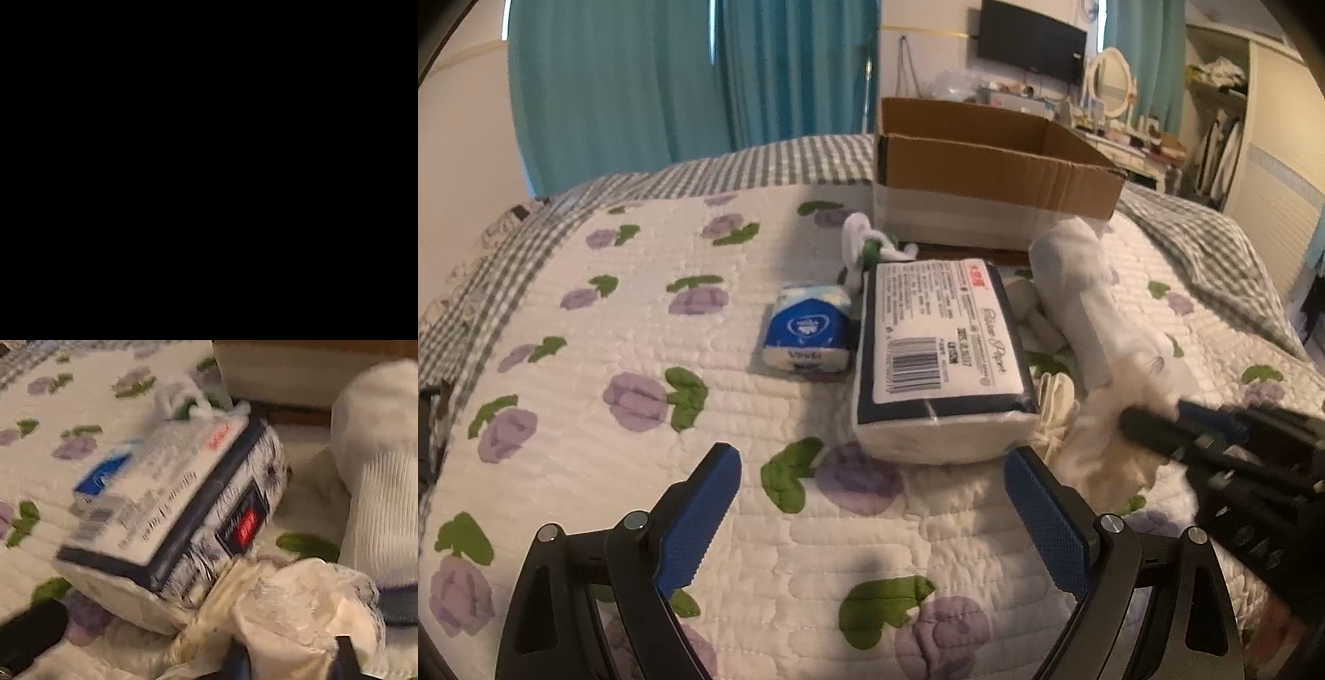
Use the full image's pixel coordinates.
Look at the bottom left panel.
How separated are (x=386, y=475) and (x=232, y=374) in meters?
0.160

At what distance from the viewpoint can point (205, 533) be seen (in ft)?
0.445

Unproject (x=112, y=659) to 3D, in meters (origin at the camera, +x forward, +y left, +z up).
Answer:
(0.157, 0.045, -0.064)

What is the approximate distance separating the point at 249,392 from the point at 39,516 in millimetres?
171

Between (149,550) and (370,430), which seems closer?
(149,550)

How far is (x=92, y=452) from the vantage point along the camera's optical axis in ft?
0.968

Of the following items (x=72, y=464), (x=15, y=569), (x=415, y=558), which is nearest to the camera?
(x=415, y=558)

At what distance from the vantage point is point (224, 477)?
0.473 feet

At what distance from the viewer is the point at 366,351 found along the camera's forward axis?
195 millimetres

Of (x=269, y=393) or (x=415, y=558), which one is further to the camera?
(x=269, y=393)

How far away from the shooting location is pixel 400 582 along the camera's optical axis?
4.31 inches

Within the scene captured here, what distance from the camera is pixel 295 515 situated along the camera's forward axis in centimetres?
19.5

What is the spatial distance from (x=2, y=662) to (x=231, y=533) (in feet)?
0.342

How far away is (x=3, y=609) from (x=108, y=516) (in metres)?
0.116

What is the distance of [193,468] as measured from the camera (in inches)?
5.79

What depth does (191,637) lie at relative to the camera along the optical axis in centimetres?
12.0

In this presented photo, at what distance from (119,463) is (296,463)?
106mm

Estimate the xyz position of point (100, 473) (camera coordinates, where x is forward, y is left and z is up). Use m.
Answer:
(0.228, 0.068, 0.023)

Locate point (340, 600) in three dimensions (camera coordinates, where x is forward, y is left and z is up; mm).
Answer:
(105, -38, -27)

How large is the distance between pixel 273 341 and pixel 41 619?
0.200 m

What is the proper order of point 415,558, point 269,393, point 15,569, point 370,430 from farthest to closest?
point 269,393 → point 15,569 → point 370,430 → point 415,558

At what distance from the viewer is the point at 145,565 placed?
12.1cm

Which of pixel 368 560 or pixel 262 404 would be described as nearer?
pixel 368 560
